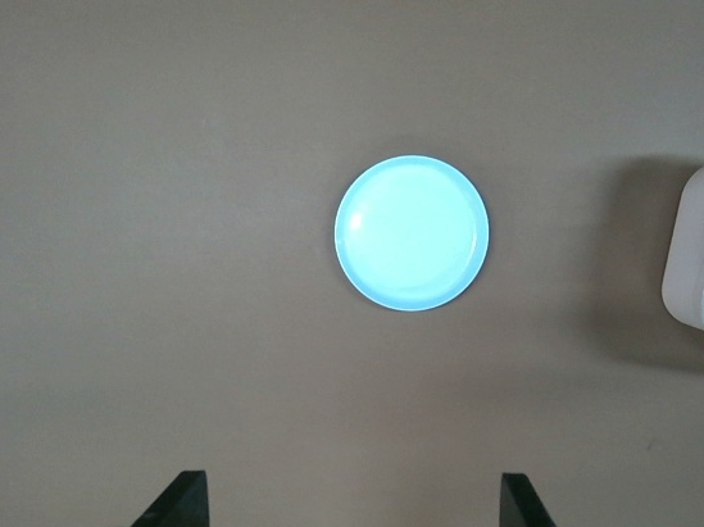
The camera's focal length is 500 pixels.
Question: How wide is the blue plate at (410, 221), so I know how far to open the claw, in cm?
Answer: roughly 18.5 cm

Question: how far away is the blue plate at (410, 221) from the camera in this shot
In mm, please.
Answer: roughly 609 mm

